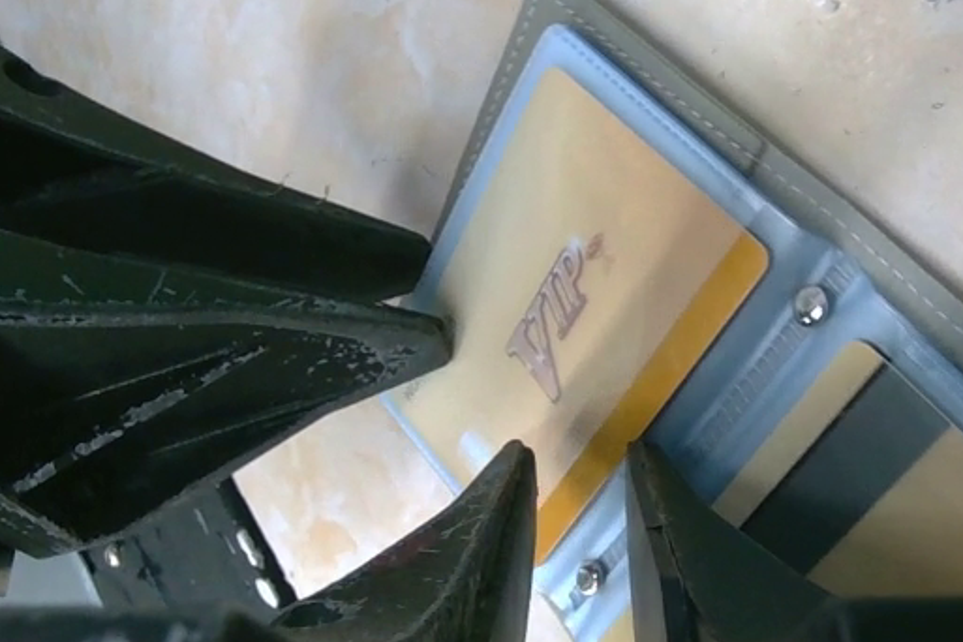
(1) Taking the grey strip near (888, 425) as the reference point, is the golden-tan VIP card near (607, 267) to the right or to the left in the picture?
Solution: left
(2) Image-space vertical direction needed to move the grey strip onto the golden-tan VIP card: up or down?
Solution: up
